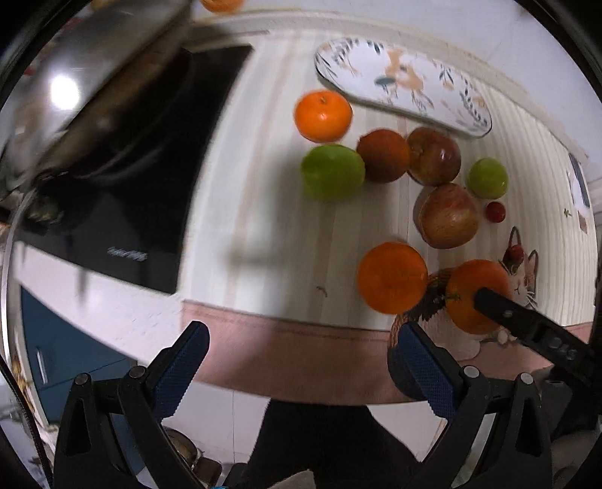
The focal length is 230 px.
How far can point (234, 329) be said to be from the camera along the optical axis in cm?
20.7

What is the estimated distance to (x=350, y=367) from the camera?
201 millimetres

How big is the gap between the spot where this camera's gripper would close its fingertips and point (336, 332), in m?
0.089

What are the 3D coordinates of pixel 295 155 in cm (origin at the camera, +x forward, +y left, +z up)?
(22.6, 0.7, 10.4)

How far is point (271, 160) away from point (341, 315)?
0.559 ft

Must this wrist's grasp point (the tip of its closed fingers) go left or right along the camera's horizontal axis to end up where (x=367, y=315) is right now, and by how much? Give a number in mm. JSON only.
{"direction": "right", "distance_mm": 61}

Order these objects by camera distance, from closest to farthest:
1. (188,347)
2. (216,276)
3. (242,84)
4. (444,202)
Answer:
(188,347) → (444,202) → (216,276) → (242,84)

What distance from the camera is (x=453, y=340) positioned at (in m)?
0.200

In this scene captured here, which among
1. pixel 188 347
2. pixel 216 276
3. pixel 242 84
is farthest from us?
pixel 242 84

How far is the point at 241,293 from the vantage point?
211 millimetres

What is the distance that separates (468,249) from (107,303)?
445 millimetres

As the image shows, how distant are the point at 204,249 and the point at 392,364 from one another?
0.221 meters

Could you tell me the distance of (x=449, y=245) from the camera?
0.592ft

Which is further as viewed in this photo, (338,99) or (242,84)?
(242,84)

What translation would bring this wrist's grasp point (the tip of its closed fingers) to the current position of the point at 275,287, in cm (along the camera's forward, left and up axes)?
(8.0, 2.5, 0.5)

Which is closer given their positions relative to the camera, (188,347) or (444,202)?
(188,347)

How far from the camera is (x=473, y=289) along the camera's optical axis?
6.37 inches

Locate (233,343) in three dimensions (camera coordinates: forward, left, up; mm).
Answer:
(205, 66, -86)

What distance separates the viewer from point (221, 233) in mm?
218

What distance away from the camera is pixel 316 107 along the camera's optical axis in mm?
186

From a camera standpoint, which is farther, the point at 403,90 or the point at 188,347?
the point at 403,90

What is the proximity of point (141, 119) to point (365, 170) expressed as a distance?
24.2cm

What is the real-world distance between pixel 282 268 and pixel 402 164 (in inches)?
5.82

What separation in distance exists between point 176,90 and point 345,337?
1.058 ft

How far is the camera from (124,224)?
0.715 ft

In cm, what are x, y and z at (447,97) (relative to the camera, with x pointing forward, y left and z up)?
(22.9, -21.3, 23.2)

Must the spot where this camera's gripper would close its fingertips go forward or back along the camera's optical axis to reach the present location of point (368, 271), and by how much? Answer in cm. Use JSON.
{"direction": "forward", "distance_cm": 5.4}
